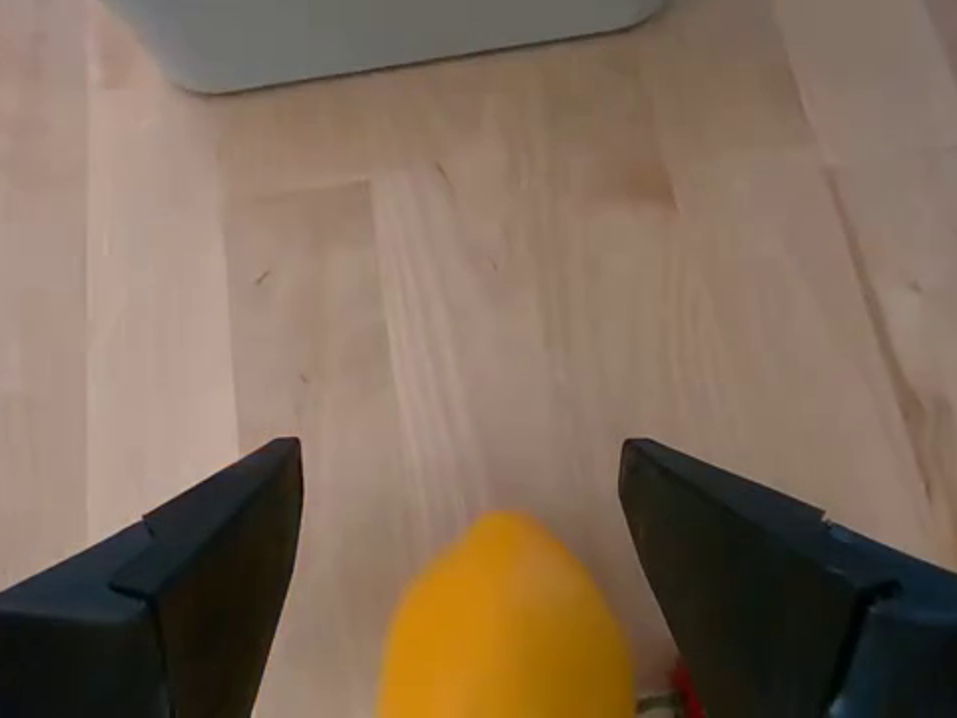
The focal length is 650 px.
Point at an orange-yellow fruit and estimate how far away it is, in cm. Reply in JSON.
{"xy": [507, 649], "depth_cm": 12.3}
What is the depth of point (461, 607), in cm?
13.1
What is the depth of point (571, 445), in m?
0.18
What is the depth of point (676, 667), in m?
0.17
